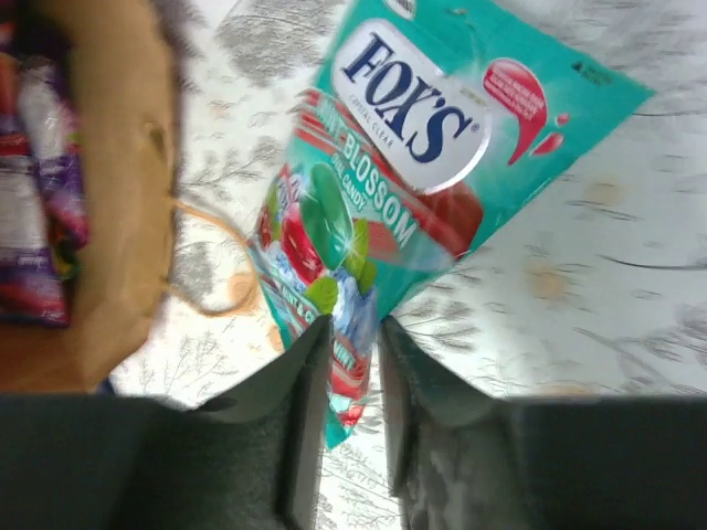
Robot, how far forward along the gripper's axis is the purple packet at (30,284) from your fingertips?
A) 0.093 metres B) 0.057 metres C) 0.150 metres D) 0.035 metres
C) 0.150 metres

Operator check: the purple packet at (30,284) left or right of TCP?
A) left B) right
A) left

